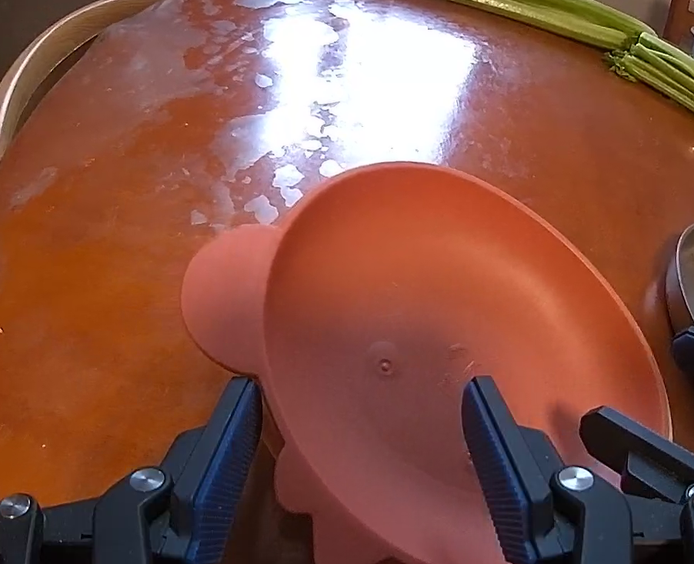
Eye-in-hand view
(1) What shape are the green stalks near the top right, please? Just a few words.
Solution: Long and thin
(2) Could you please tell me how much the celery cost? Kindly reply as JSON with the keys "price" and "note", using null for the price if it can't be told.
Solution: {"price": null, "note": "The price can't be told from the photo."}
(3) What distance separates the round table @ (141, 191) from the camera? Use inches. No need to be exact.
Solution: about 9 inches
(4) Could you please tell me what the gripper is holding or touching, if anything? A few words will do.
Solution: A pinkish-orange dish
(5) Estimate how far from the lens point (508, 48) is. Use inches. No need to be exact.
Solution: about 15 inches
